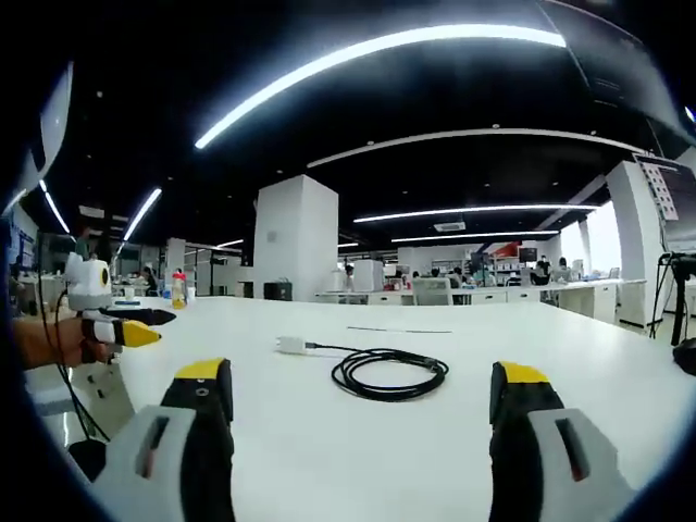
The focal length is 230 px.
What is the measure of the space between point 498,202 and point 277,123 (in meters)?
4.59

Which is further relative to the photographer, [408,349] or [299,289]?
[299,289]

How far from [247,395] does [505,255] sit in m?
6.47

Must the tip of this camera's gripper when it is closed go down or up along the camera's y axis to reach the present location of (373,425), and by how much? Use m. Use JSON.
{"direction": "down", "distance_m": 0.091}

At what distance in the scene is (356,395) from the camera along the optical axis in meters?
0.24

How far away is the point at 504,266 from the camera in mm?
5267

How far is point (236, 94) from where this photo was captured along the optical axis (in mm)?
1680

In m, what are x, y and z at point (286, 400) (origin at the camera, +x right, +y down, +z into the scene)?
(-0.081, 0.150, 0.214)

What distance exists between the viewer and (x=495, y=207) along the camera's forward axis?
4.44 metres

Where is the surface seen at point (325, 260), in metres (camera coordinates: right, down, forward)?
(-0.561, -0.087, 3.741)

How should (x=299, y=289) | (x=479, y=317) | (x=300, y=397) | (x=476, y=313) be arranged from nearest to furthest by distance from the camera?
1. (x=300, y=397)
2. (x=479, y=317)
3. (x=476, y=313)
4. (x=299, y=289)

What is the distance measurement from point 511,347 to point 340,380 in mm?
324

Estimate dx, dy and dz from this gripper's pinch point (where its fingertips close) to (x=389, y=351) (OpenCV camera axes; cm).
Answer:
(4.1, 9.5, 25.4)

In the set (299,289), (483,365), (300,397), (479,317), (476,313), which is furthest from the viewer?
(299,289)

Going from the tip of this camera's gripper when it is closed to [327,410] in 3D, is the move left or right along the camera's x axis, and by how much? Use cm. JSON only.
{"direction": "left", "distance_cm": 4.4}

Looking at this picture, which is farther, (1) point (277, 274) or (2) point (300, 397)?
(1) point (277, 274)

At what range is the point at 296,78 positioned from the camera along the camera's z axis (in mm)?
1443

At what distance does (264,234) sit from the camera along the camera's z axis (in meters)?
3.56

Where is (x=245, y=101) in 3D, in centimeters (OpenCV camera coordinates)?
(-111.9, -160.1, 160.7)

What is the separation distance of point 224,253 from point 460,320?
6360 millimetres

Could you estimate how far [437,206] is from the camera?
16.086 ft

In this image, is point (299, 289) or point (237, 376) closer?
point (237, 376)

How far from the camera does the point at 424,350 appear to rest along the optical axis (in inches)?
16.05

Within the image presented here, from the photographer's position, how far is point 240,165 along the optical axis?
121.30 inches

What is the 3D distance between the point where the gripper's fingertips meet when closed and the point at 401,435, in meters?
0.10

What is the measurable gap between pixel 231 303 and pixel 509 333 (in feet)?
4.39

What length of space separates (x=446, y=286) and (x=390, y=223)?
3753 mm
